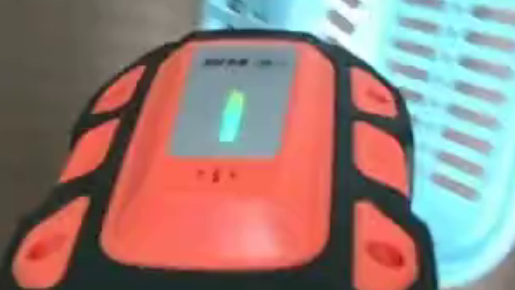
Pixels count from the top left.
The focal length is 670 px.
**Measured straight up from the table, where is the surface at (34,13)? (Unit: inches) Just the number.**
0.0

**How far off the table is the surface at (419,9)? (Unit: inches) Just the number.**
1.7

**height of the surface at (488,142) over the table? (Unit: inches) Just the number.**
5.7

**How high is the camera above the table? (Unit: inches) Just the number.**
18.7

